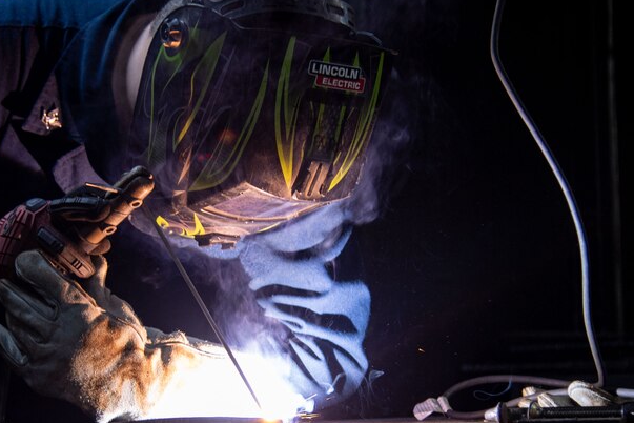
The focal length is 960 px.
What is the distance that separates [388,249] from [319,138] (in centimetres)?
74

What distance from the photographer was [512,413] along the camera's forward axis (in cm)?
115

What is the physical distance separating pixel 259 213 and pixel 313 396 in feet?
1.35

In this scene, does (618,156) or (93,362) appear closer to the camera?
(93,362)

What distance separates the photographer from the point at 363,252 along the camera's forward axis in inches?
84.7

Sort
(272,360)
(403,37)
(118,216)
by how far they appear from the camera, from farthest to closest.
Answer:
(403,37)
(272,360)
(118,216)

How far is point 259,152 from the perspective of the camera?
1.46 m

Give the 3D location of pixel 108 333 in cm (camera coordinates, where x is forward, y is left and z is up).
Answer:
(155, 34, -20)

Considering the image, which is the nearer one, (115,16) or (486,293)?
(115,16)

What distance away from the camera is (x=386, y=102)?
216 centimetres

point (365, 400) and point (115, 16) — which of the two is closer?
point (115, 16)

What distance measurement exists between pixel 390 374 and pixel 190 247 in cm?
52

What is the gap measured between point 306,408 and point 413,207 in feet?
2.15

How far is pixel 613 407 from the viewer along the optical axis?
1059 mm

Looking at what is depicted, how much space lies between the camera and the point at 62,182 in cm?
190

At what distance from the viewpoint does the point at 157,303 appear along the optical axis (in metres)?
2.03

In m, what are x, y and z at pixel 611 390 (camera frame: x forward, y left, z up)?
(1.44, -0.44, -0.27)

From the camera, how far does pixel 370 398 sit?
203 centimetres

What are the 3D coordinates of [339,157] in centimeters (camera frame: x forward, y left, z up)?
(150, -3, 8)

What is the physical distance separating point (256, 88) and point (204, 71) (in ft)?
0.27

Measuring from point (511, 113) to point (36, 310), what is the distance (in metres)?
1.20

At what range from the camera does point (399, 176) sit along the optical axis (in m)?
2.13

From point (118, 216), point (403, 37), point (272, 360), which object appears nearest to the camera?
point (118, 216)
